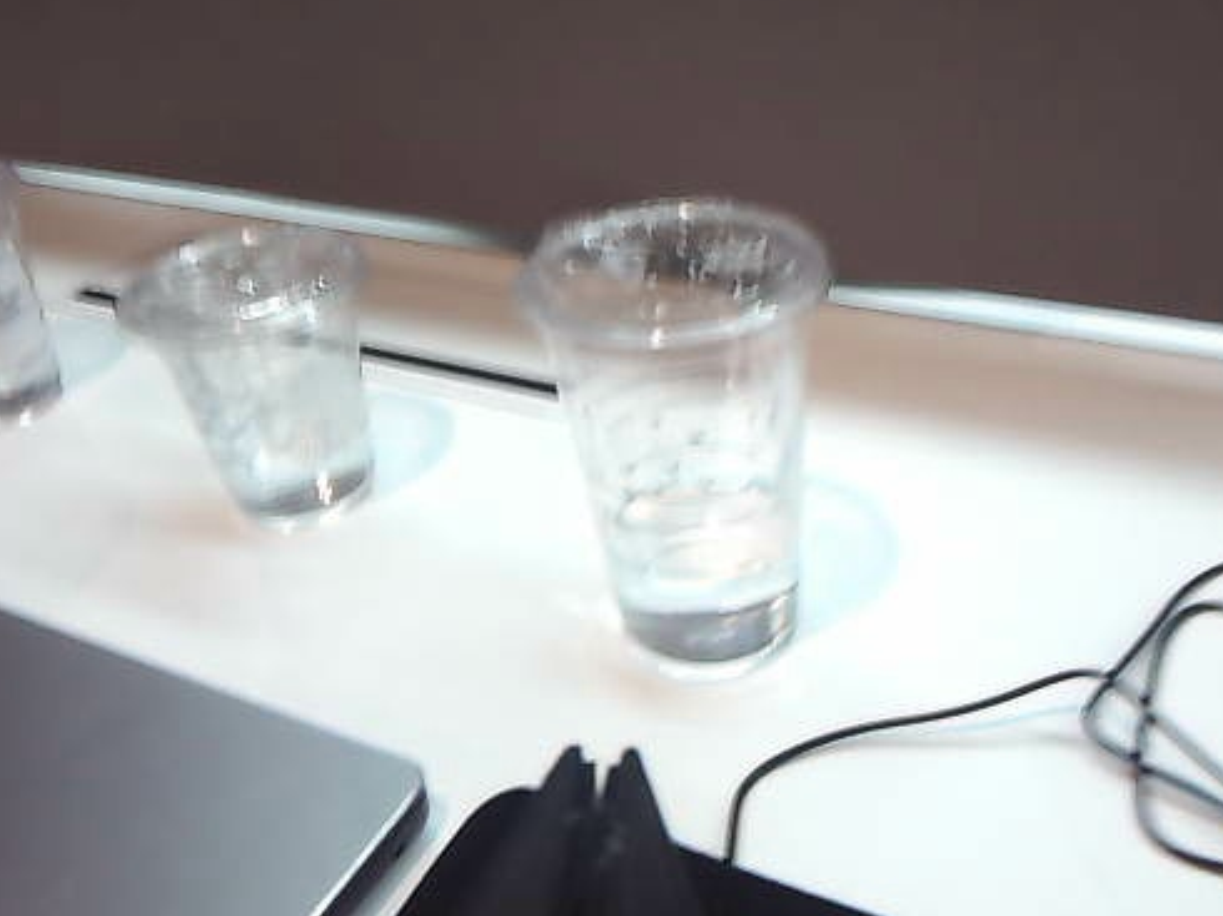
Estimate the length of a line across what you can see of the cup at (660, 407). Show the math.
True span ≈ 15.4 cm
Edges: (638, 643), (681, 201)
Span in the image = sqrt((681 - 638)^2 + (643 - 201)^2) = 444 px
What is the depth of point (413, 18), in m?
0.662
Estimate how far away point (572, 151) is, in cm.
65.7
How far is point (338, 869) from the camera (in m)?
0.312
